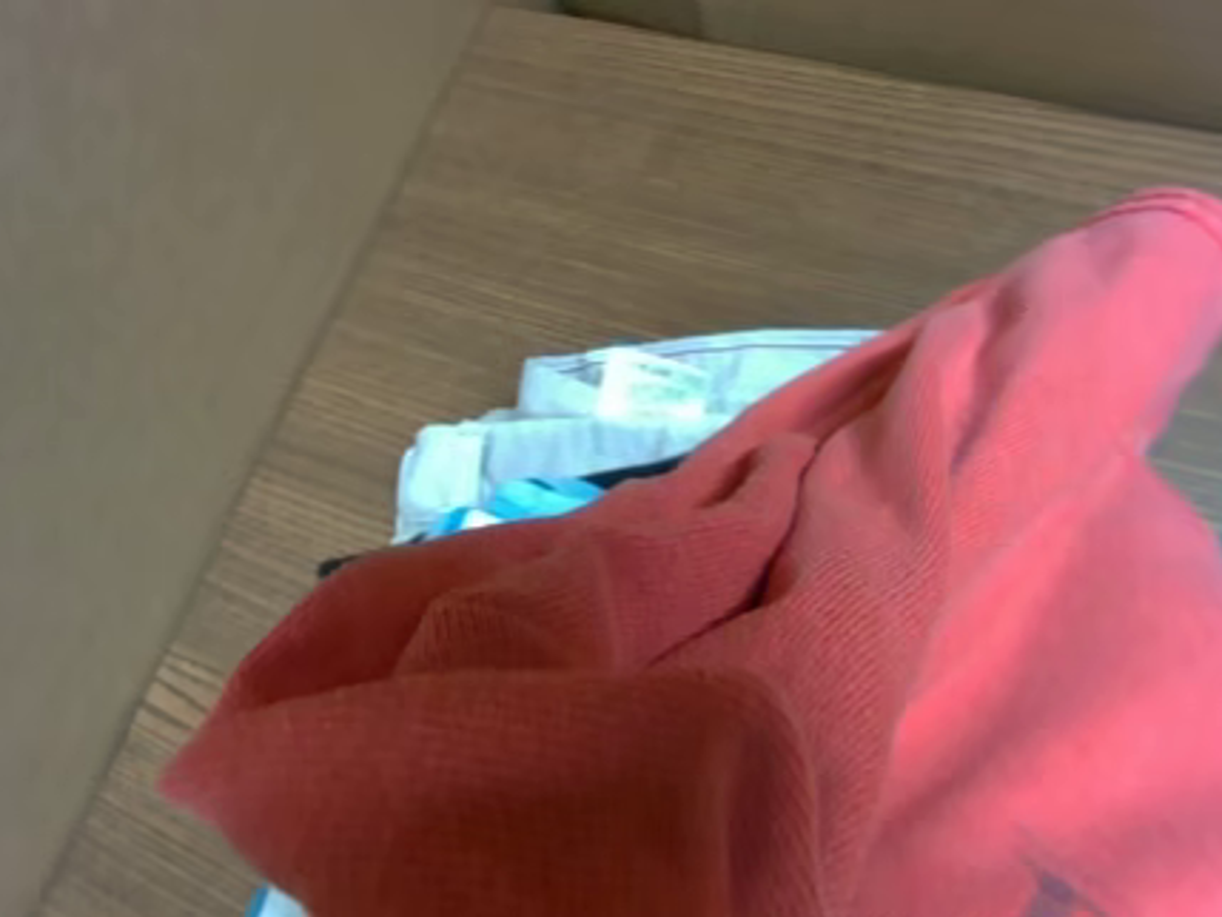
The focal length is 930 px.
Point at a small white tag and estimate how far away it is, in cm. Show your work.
Location: (653, 388)
Edges: (602, 383), (707, 383)
Apparent size = 707 - 602 = 105 px
True size ≈ 3.8 cm
Distance from the camera = focal length · true size / apparent size = 930 · 3.8 / 105 = 33.7 cm
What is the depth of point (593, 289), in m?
0.437
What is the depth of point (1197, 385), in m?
0.365
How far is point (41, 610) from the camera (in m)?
0.362
